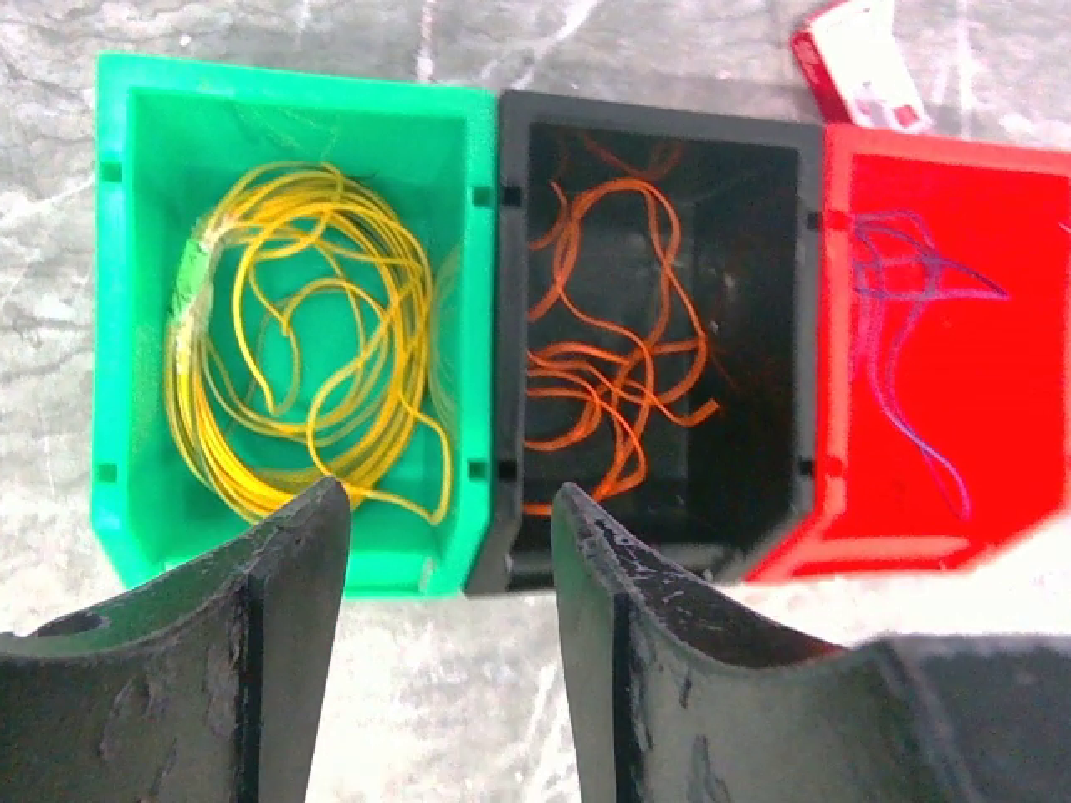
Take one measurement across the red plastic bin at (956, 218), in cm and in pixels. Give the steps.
True size ≈ 18.0 cm
Edges: (910, 569), (963, 141)
Apparent size = √((963 - 910)² + (569 - 141)²) = 431 px
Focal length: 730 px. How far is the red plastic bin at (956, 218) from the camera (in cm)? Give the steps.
Depth = focal length × true size / apparent size = 730 × 18.0 / 431 = 30.5 cm
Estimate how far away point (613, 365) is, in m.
0.321
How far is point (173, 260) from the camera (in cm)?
25.6
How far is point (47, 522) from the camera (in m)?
0.284
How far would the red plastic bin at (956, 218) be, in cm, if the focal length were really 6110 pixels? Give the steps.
Depth = focal length × true size / apparent size = 6110 × 18.0 / 431 = 255.2 cm
